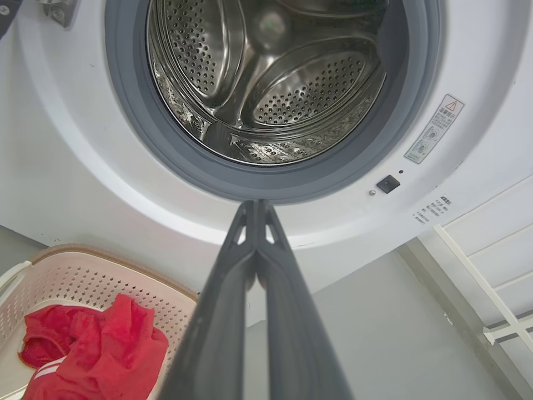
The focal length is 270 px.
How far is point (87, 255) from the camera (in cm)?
40.3
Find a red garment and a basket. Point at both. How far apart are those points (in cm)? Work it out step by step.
Red garment: at (113, 345), depth ≈ 36.5 cm
Basket: at (74, 275), depth ≈ 42.5 cm
Difference in the image plane ≈ 12.1 cm
Depth difference = 42.5 - 36.5 = 6.0 cm
Distance = √(difference in the image plane² + depth difference²) = √(12.1² + 6.0²) = 13.5 cm
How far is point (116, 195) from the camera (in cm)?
37.9
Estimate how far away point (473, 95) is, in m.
0.281
